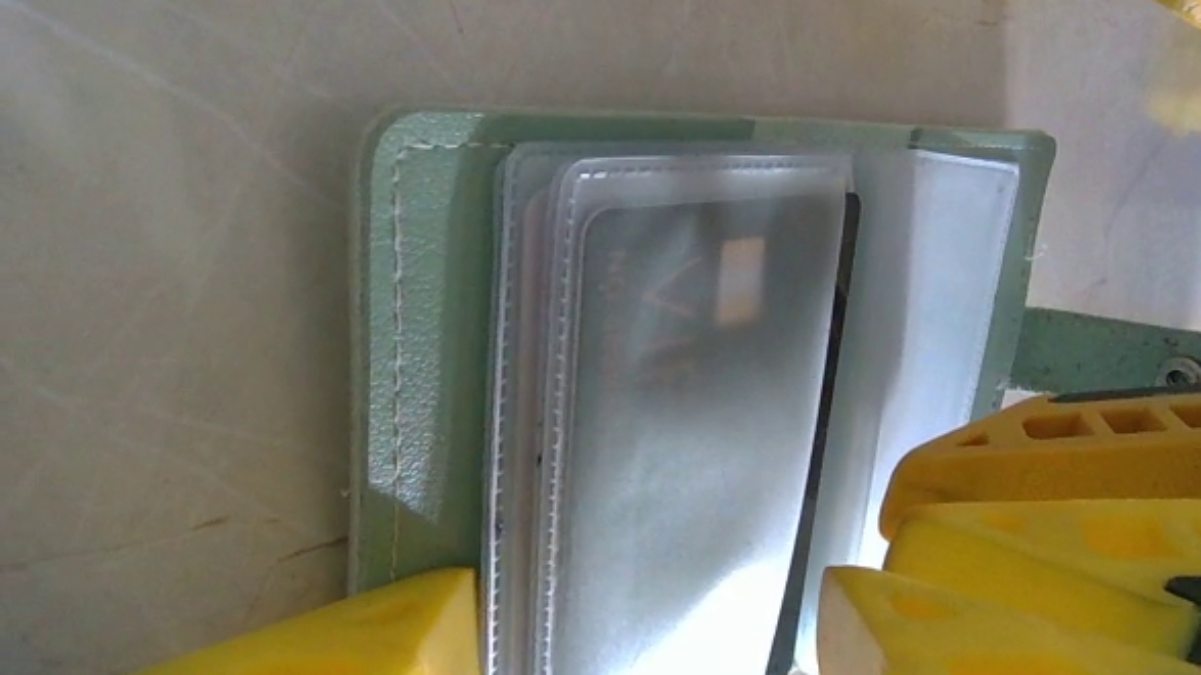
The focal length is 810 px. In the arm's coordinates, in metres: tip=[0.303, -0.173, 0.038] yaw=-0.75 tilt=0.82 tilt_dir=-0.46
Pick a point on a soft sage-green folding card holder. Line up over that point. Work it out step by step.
Soft sage-green folding card holder: pixel (420, 326)
Going straight down, the gripper lands at: (594, 579)
Error right in the image ≈ -0.019 m
Error up in the image ≈ 0.035 m
Image right, in the arm's axes = (cos(yaw), sin(yaw)) = (cos(-0.75), sin(-0.75)) = (0.732, -0.682)
Image up, in the arm's axes = (-sin(yaw), cos(yaw)) = (0.682, 0.732)
Move = error right · image right + error up · image up = -0.019 · (0.732, -0.682) + 0.035 · (0.682, 0.732) = (0.010, 0.039) m
Goal = tip + move = (0.303, -0.173) + (0.010, 0.039) = (0.313, -0.134) m
Length of the move = √(0.010² + 0.039²) = 0.040 m
Lined up before moving (within 0.02 m)? 0.040 ≥ 0.02, so no
